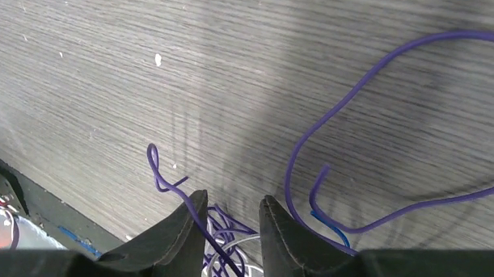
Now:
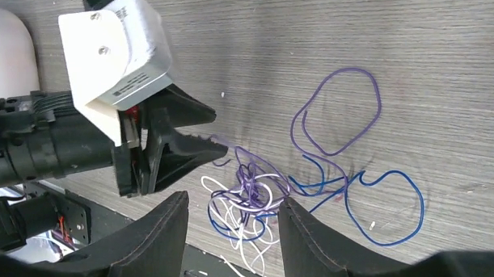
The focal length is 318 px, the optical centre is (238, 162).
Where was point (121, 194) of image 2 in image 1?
moved
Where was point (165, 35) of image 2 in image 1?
moved
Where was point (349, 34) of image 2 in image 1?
out of view
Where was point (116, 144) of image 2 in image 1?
out of view
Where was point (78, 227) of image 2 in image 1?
[9, 195]
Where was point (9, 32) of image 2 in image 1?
out of view
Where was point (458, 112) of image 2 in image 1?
out of view
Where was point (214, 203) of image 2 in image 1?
hidden
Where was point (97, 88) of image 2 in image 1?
out of view
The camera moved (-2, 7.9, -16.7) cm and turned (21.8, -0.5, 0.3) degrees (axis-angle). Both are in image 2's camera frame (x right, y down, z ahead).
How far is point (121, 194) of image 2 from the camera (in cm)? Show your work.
Match in image 1: it moved, so can't triangulate
Depth ≈ 24.5 cm
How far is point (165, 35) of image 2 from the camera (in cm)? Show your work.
Match in image 1: it moved, so can't triangulate
Depth ≈ 15.5 cm
